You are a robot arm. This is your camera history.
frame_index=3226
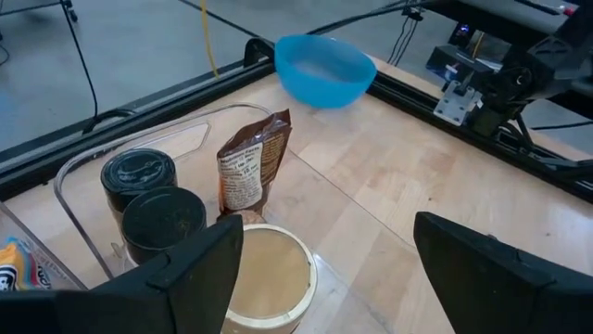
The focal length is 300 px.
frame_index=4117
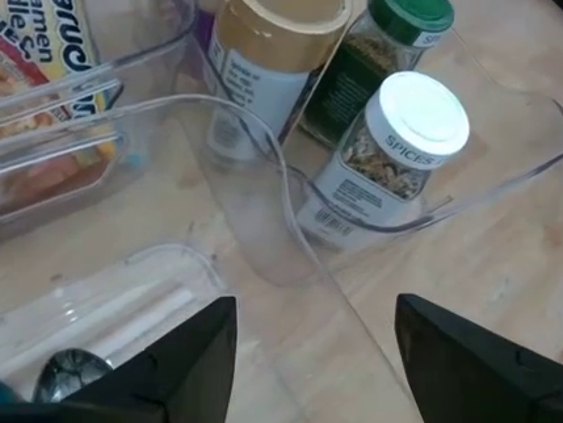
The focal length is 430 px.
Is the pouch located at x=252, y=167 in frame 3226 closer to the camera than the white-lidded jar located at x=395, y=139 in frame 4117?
No.

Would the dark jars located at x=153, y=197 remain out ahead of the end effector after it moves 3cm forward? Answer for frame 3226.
Yes.

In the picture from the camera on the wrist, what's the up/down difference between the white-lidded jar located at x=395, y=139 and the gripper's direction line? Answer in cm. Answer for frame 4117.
Up: 3.2cm.

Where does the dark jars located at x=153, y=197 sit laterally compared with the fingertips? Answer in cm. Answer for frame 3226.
Left: 9.3cm.

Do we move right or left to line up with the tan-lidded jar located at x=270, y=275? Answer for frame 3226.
Left.

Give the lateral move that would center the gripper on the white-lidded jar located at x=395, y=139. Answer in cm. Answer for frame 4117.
Right: 4.0cm.

